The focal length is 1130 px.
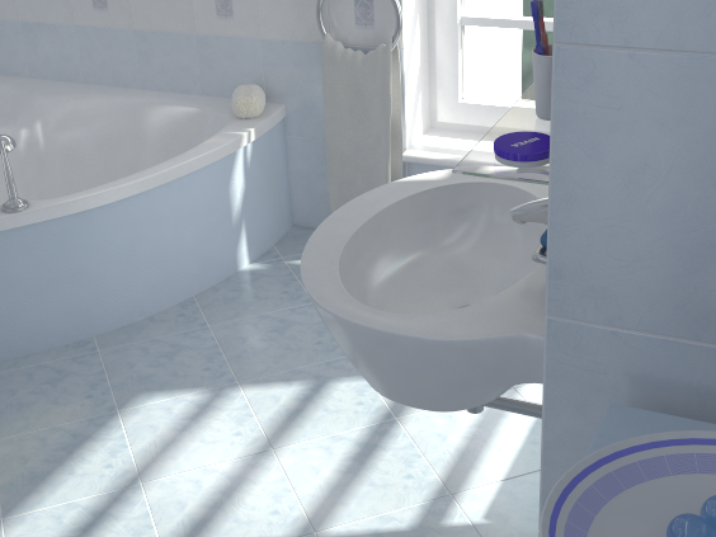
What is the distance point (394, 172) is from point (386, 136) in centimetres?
15

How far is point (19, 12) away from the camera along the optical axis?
13.3 feet

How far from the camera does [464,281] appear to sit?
2.04 meters

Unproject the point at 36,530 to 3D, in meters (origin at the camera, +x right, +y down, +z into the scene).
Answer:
(-0.74, 0.60, 2.57)

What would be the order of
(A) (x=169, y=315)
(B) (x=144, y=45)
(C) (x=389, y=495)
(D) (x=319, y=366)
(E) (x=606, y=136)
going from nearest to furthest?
1. (E) (x=606, y=136)
2. (C) (x=389, y=495)
3. (D) (x=319, y=366)
4. (A) (x=169, y=315)
5. (B) (x=144, y=45)

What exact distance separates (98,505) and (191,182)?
44.0 inches

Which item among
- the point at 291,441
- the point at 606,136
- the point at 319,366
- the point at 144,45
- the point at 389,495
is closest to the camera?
the point at 606,136

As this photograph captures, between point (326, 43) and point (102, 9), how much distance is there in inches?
35.6

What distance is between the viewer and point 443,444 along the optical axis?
9.16 ft

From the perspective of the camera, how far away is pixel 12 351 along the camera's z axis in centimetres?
324

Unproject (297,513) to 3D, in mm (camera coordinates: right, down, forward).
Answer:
(-139, 563, 2586)

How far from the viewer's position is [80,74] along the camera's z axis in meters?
4.06

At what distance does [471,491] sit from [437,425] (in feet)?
0.89

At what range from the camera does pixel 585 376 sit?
1.37 meters

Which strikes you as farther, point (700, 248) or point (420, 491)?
point (420, 491)

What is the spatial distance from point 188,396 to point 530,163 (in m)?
1.76

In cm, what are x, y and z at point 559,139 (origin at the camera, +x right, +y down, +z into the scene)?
(22, -14, 125)

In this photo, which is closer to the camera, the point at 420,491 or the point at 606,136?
the point at 606,136

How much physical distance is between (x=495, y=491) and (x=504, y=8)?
5.22 ft

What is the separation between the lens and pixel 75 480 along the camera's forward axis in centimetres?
273

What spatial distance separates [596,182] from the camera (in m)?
1.25

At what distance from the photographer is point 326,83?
3.56 metres

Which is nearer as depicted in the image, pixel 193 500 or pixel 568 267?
pixel 568 267
